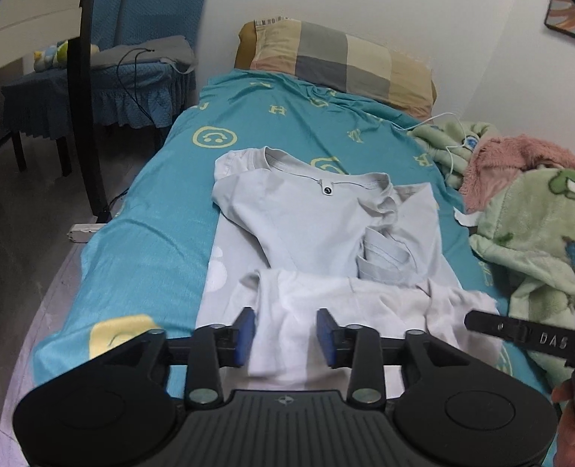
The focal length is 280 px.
Looking through the camera, the spot at [209, 204] is about 12.7 inches away.
Of the pale t-shirt at [320, 226] and the spot at [430, 80], the camera is closer to the pale t-shirt at [320, 226].
In this image, the bed at [141, 249] is behind the spot at [242, 425] by roughly 8.2 inches.
